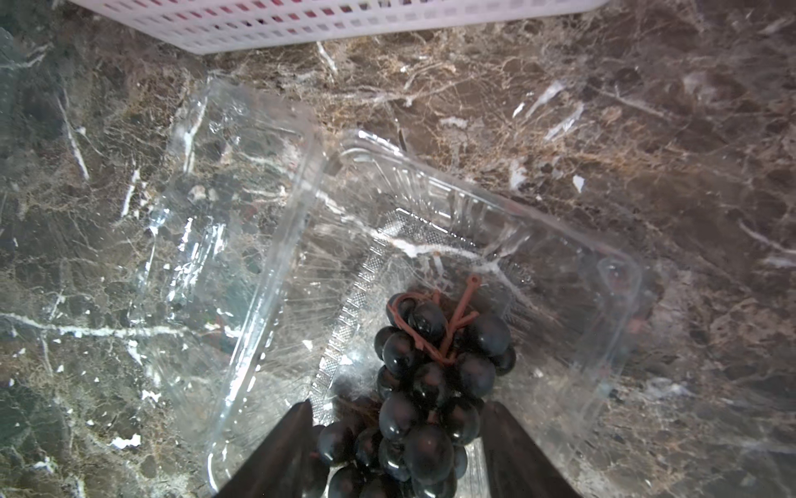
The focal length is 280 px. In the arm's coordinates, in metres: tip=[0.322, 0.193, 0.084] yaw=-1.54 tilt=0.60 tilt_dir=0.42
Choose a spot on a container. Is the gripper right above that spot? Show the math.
Container: pixel (402, 227)
Going straight down, the gripper lands at: (412, 384)
Offset right in the image ≈ -0.014 m
Offset up in the image ≈ 0.073 m
Image right, in the arm's axes = (cos(yaw), sin(yaw)) = (cos(-1.54), sin(-1.54)) = (0.031, -1.000)
Image up, in the arm's axes = (-sin(yaw), cos(yaw)) = (1.000, 0.031)
Move = offset right * image right + offset up * image up = -0.014 * (0.031, -1.000) + 0.073 * (1.000, 0.031) = (0.073, 0.016) m
Goal = tip + move = (0.322, 0.193) + (0.073, 0.016) = (0.395, 0.209) m
Length of the move = sqrt(0.073^2 + 0.016^2) = 0.075 m
Lined up (within 0.02 m)? 0.075 >= 0.02, so no
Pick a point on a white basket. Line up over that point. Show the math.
White basket: pixel (208, 26)
Going straight down, the gripper lands at: (412, 384)
Offset right in the image ≈ -0.123 m
Offset up in the image ≈ 0.185 m
Image right, in the arm's axes = (cos(yaw), sin(yaw)) = (cos(-1.54), sin(-1.54)) = (0.031, -1.000)
Image up, in the arm's axes = (-sin(yaw), cos(yaw)) = (1.000, 0.031)
Move = offset right * image right + offset up * image up = -0.123 * (0.031, -1.000) + 0.185 * (1.000, 0.031) = (0.181, 0.129) m
Goal = tip + move = (0.322, 0.193) + (0.181, 0.129) = (0.503, 0.322) m
Length of the move = sqrt(0.181^2 + 0.129^2) = 0.222 m
Lined up already (within 0.02 m)? 0.222 >= 0.02, so no
